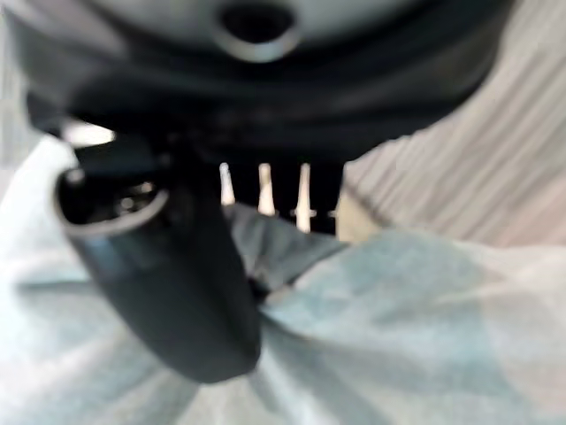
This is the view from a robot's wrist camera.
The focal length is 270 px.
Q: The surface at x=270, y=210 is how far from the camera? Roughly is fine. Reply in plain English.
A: Relative to the camera, the surface at x=270, y=210 sits at a depth of 13 centimetres.
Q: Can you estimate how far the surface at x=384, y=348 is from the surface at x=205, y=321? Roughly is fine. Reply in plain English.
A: In the real scene, the surface at x=205, y=321 and the surface at x=384, y=348 are separated by 7 centimetres, point to point.
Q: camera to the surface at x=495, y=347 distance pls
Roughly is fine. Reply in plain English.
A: The camera is separated from the surface at x=495, y=347 by 10 centimetres.
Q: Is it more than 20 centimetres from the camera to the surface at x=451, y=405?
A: No
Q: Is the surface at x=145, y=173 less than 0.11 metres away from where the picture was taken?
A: Yes
